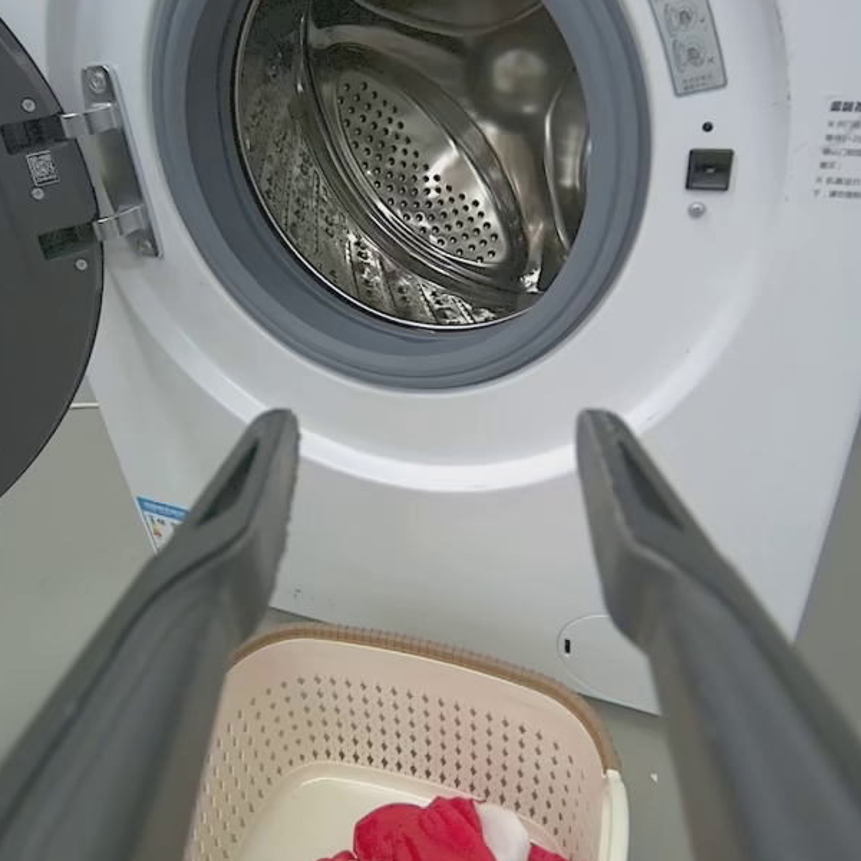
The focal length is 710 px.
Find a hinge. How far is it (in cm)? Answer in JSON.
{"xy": [93, 128], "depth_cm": 50.3}
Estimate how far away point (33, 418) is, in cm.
53.3
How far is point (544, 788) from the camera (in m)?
0.532
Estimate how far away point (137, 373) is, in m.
0.623
